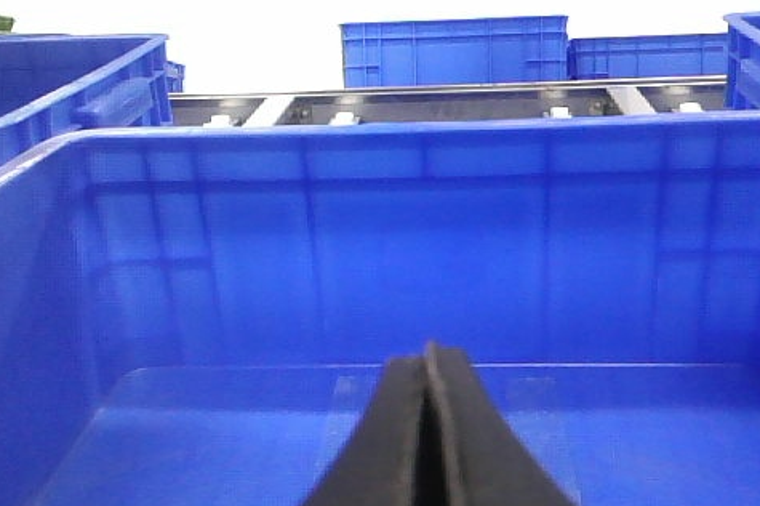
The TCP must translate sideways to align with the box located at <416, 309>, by 0.2 cm to the left.
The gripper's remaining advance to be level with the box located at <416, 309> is 33.2 cm.
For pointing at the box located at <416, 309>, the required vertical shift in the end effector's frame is down.
